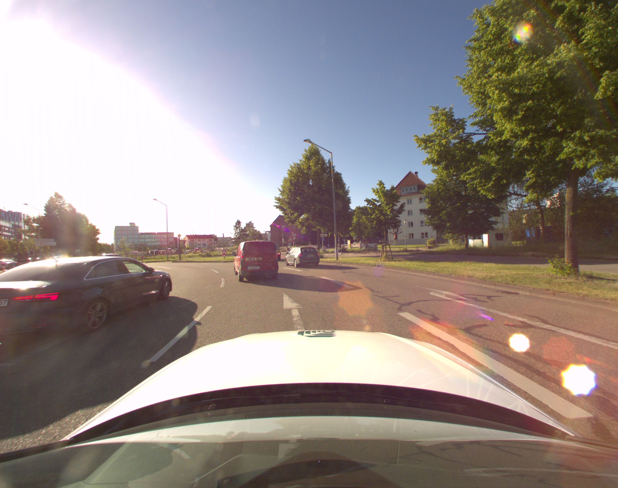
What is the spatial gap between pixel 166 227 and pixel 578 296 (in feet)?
155

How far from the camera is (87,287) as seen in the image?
14.0 ft

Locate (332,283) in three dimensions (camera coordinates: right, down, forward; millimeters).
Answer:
(718, 1513, 8632)

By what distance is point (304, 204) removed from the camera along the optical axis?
22282 mm

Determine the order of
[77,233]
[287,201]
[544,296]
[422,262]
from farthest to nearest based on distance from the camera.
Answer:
[77,233], [287,201], [422,262], [544,296]

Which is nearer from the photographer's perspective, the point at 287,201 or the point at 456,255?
the point at 456,255

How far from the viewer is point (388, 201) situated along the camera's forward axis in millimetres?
16281

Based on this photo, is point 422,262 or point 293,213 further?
point 293,213

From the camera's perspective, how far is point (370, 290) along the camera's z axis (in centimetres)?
729

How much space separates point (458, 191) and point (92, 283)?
2183 cm

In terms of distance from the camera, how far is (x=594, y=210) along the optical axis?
1882 centimetres

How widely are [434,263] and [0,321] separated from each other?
15.0m

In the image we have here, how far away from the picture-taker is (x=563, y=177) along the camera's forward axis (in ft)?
24.9

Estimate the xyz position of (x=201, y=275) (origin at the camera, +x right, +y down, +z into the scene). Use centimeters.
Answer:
(-628, 181, 1294)

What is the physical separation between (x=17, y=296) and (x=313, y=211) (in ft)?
62.2

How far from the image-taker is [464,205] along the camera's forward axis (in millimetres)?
19017

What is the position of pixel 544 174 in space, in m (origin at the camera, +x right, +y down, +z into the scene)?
(9.04, -2.62, 9.05)

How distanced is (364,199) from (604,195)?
64.5 ft

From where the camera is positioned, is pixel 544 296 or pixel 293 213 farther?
pixel 293 213

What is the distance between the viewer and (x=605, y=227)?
1809 centimetres

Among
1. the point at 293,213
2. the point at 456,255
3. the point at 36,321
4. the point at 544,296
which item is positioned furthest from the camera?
the point at 293,213

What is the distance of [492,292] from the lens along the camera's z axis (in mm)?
6600

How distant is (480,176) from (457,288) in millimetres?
5142
